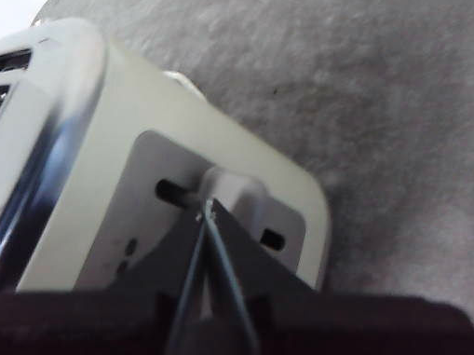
Find the gripper displacement, left-right and up-down in the camera view, that aligns it with the toaster near (x=182, y=142). (Unit: centimeters) Digits only. Use signs: + is right and down. -> -1.0, -1.0
Give the along-axis distance from the fingertip plane to the toaster near (x=182, y=142). (Unit: centimeters) Digits only. -> 4.4
The button near (x=227, y=188) sideways from the fingers: how far, in centimeters? Digits only. Positive means right. -> 0.7
